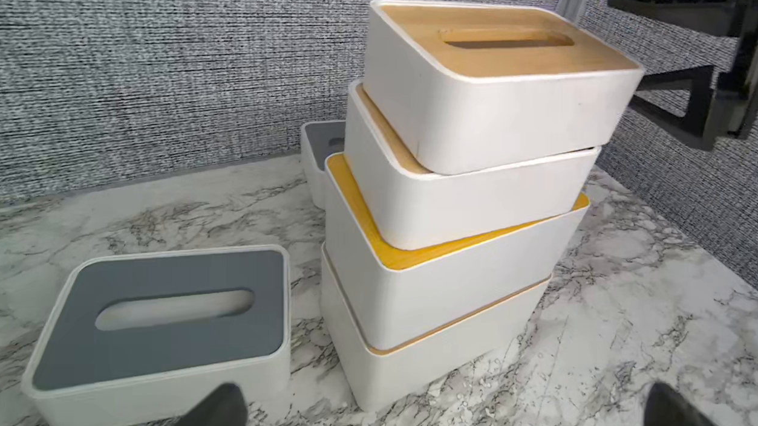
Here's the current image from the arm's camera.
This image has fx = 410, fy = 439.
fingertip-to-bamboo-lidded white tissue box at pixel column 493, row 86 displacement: Right 1.2 inches / up 1.1 inches / forward 5.9 inches
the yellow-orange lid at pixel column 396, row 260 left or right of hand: Left
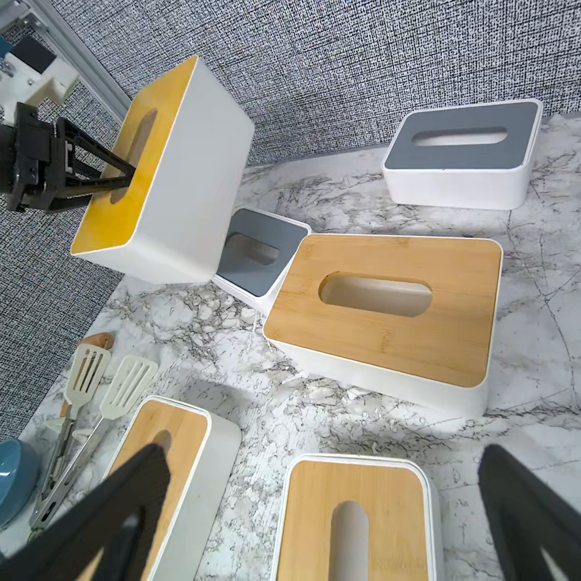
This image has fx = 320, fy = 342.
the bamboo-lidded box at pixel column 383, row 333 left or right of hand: Right
